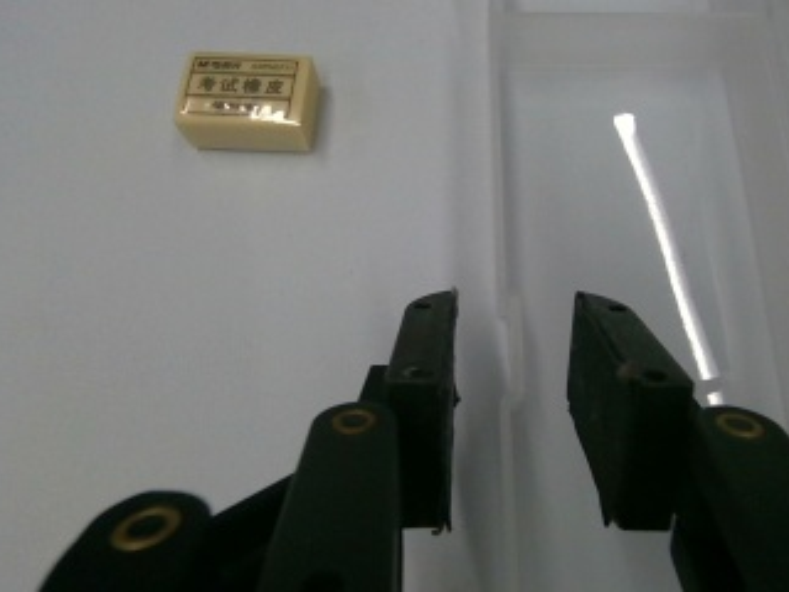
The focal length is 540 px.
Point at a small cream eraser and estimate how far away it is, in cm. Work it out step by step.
Pixel: (247, 94)
Edges: (179, 99), (317, 104)
Span in the image = sqrt((317 - 179)^2 + (104 - 99)^2) = 138 px
Physical span: about 3.4 cm
Distance from the camera = focal length * physical span / span in the image = 540 * 3.4 / 138 = 13.3 cm
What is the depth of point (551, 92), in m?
0.152
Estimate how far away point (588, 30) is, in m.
0.158
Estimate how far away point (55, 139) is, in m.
0.146
